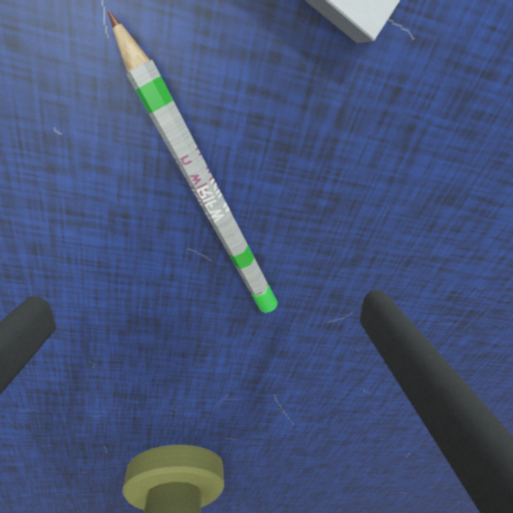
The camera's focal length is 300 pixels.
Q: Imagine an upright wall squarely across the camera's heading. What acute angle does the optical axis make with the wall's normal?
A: 56 degrees
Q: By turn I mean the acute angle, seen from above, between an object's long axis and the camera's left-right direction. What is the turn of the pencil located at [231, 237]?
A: 67 degrees
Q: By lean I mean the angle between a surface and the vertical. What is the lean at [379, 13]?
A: 90 degrees
